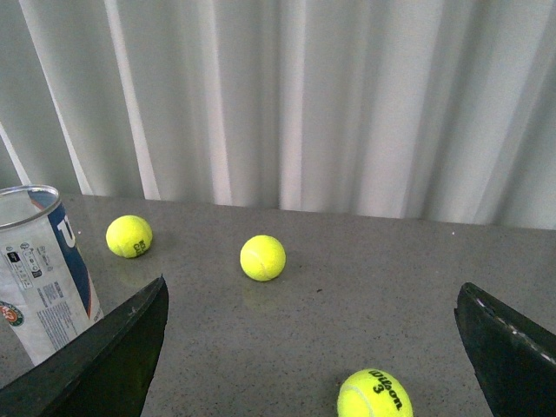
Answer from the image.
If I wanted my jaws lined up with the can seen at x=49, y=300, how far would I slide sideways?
Probably 21.5 cm left.
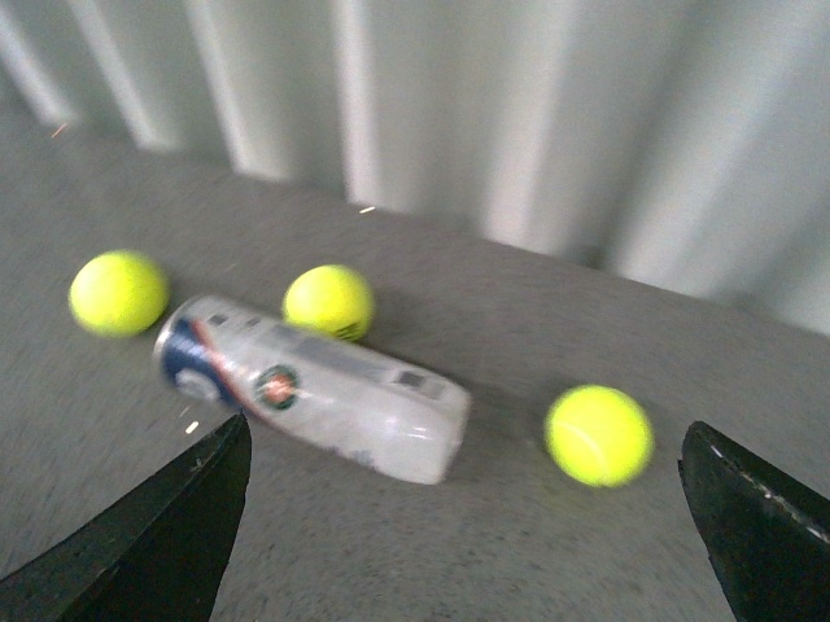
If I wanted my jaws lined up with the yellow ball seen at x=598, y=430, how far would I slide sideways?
Probably 11.0 cm right.
